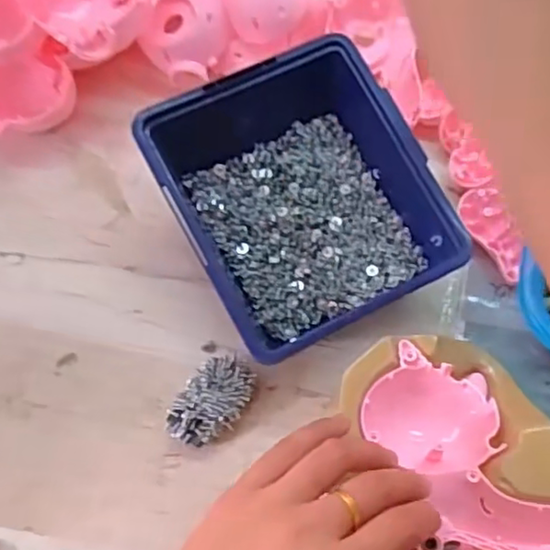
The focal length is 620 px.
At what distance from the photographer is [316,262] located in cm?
40.2

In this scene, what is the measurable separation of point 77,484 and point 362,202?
244mm

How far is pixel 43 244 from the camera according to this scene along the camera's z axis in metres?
0.440

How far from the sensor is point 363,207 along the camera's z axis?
409mm

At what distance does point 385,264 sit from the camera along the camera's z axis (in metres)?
0.392

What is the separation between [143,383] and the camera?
15.48 inches

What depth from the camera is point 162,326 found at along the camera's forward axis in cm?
41.0

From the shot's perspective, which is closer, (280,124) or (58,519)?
(58,519)

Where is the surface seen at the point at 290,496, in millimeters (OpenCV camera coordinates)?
(6, 94, 256)

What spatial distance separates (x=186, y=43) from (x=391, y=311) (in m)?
0.229

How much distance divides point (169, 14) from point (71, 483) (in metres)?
0.314

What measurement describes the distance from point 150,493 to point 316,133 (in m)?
0.248

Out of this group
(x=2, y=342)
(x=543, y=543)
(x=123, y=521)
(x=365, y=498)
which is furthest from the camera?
(x=2, y=342)

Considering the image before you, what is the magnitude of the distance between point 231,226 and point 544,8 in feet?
0.855

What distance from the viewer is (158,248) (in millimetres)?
431

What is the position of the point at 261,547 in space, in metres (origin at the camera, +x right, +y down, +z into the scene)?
(-0.005, 0.110, 0.243)

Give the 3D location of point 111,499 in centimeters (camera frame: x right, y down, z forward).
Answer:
(-9.3, 13.0, 36.2)

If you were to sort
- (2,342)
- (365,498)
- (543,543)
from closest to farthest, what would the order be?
(365,498), (543,543), (2,342)

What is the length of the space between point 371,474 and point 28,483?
0.211m

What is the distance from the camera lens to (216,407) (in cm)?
35.9

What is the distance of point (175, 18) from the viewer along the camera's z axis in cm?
45.8

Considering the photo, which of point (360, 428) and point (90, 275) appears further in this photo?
point (90, 275)
